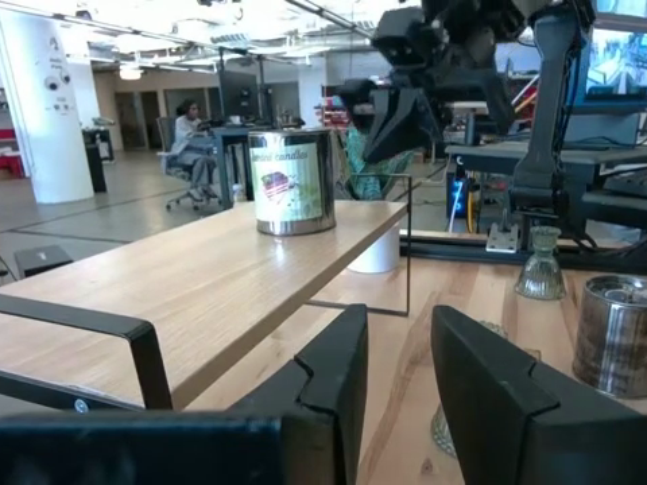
Tell me how far into the scene the spot at pixel 591,253 sits, measured from the camera. Give it in millimeters. Just the number.
653

What's the depth to the spot at pixel 236,30, in millimeters? Just the number.
4169

How far are the spot at pixel 259,403 and the spot at pixel 370,418 from each other, in millimeters? Just the number.
338

From where this photo was taken, how far away is the spot at pixel 173,342, in millimeters? Just the number.
219

